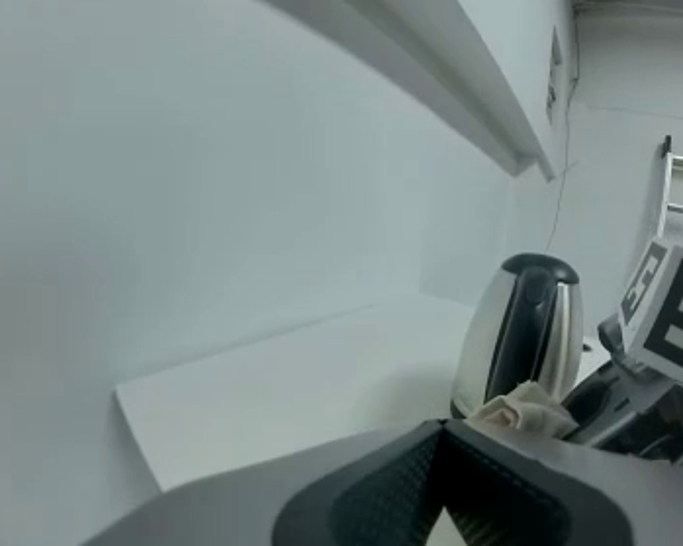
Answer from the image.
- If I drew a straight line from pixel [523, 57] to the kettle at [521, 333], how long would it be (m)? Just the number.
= 1.014
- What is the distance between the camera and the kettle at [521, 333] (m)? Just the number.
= 0.247
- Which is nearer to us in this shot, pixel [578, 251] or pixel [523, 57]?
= pixel [523, 57]
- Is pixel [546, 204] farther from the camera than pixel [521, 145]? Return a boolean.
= True
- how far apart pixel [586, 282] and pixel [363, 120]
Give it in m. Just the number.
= 1.936
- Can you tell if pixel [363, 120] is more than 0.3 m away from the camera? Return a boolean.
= True
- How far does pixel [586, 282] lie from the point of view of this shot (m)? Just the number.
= 1.556
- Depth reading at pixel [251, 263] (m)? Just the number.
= 0.500
